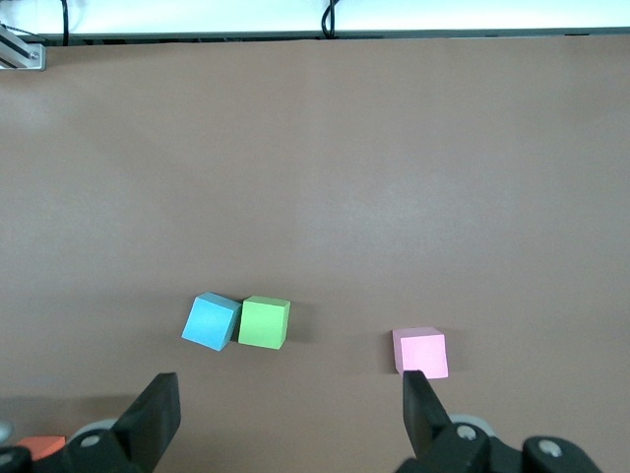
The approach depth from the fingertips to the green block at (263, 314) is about fourteen inches.
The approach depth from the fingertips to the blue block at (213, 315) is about fourteen inches.
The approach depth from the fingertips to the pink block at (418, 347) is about fourteen inches.
